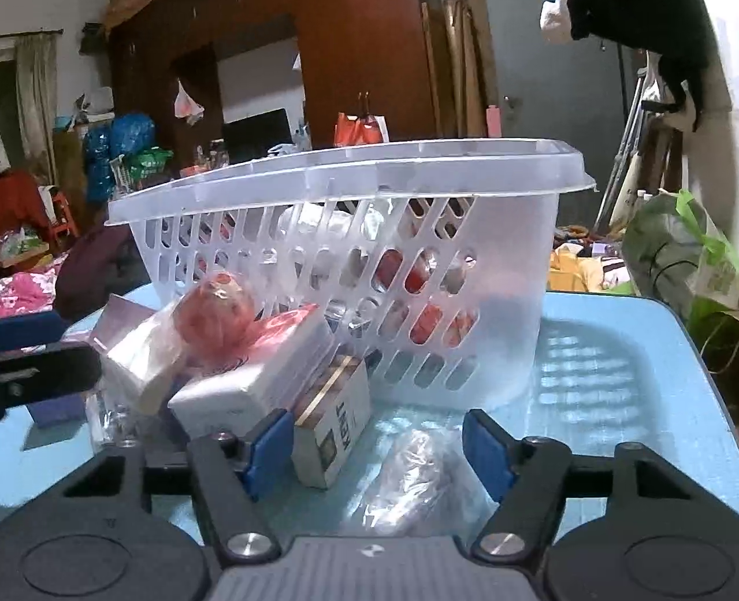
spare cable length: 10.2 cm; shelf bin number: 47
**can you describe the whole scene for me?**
a see-through plastic basket with slotted sides sits on a light blue table, with small boxes and plastic-wrapped things in front of it. the dark jaws of a gripper with blue pads reach in from the bottom. behind it is a messy room with brown wooden furniture, plastic bags and a grey door.

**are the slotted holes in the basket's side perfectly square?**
no, they're elongated with rounded ends.

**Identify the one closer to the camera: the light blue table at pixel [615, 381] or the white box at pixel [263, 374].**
The white box is closer to the camera.

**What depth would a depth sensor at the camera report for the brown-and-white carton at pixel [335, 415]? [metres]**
Depth: 0.19 metres.

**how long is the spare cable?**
the spare cable is 10.2 cm long.

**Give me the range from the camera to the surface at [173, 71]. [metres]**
2.69 metres.

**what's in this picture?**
a gripper is facing a clear plastic basket and a pile of small boxes and wrapped items on a light blue table in a cluttered room.

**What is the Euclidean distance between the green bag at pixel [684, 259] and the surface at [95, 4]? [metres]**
That's roughly 4.69 metres.

